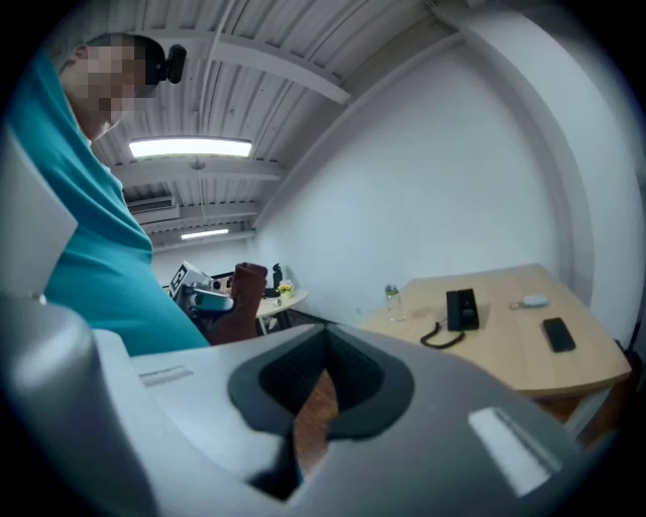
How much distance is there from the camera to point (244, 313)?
20.3 centimetres

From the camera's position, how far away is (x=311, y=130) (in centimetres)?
170.4

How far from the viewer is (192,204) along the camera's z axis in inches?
113.95

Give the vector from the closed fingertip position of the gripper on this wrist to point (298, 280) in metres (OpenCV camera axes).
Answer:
(-0.482, 0.446, 2.800)

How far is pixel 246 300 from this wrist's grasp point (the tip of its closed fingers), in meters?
0.148

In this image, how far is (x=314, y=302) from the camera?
260.1 centimetres

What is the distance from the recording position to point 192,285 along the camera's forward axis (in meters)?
0.229

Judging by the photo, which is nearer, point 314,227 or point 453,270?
point 453,270

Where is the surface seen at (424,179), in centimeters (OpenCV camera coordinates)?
(79.5, -59.3, 100.4)

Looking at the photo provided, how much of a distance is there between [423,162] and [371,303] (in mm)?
1479

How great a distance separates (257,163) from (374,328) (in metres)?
2.808

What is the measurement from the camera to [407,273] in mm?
1279

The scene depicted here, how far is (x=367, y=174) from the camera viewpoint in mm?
1392

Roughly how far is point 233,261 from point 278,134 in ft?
13.385

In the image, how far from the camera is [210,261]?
4162 mm

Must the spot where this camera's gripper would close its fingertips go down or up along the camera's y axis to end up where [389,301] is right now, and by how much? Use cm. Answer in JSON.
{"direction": "down", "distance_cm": 16.3}

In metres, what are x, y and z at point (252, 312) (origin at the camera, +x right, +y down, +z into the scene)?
(-0.108, 0.088, 0.212)

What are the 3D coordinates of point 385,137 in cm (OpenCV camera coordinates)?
(56.9, -108.0, 115.4)

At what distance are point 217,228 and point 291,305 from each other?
4.493 m

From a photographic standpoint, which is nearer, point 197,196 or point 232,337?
point 232,337

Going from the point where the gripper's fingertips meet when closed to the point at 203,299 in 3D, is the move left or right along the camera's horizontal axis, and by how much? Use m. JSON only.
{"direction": "left", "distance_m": 0.188}

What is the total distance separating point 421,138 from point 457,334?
1360 millimetres

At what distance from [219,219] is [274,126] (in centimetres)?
362.9

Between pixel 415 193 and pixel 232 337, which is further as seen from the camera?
pixel 415 193

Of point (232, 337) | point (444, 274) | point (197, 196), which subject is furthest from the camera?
point (197, 196)

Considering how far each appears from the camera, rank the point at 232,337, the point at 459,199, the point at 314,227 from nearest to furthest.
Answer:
the point at 232,337, the point at 459,199, the point at 314,227

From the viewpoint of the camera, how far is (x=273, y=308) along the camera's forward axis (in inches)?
53.88
